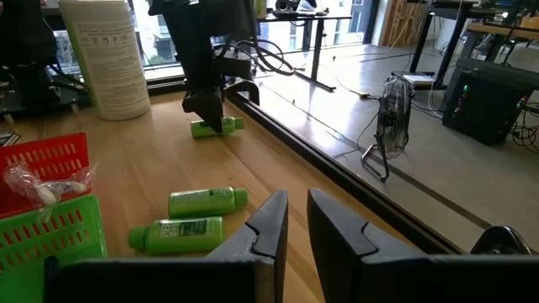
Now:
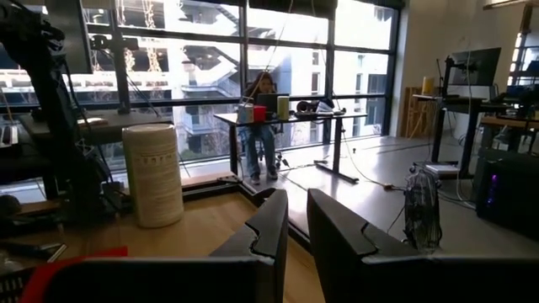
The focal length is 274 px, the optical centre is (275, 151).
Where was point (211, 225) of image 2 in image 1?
[181, 118]
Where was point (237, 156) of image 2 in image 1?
hidden
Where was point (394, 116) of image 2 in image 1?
[379, 22]
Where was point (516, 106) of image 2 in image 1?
[504, 14]
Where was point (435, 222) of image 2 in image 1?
[404, 129]
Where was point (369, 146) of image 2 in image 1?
[349, 55]
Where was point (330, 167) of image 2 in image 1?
[308, 75]
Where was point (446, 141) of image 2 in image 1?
[427, 52]
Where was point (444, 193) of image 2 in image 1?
[416, 103]
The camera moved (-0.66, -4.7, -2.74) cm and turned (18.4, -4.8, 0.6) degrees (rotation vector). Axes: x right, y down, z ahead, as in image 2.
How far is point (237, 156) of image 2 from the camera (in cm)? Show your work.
In image 1: hidden, so can't triangulate
Estimated depth ≈ 284.6 cm
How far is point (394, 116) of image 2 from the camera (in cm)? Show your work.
In image 1: (379, 22)
Lens distortion: small
Corrected for the turn = (379, 22) rotated by (-18.4, 4.8, -0.6) degrees = (394, 115)
Shift in y = 115 - 116 = -1 px, too small to triangulate
Estimated depth ≈ 479.1 cm
